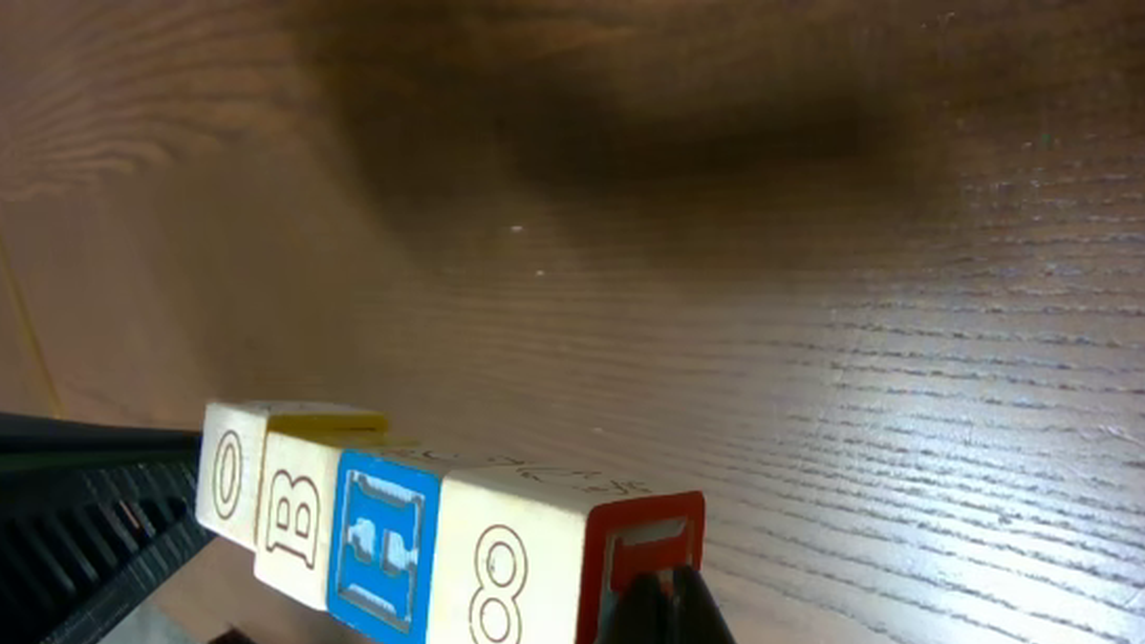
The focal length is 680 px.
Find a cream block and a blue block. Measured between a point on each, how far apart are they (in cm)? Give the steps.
Cream block: at (240, 422), depth ~ 14.2 cm
Blue block: at (380, 584), depth ~ 10.9 cm
Gap across the image ~ 4.9 cm
Depth gap = 14.2 - 10.9 = 3.3 cm
Total distance = sqrt(gap across the image**2 + depth gap**2) = sqrt(4.9**2 + 3.3**2) = 5.9 cm
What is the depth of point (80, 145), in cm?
49.2
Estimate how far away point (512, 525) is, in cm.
9.3
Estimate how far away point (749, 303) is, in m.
0.188
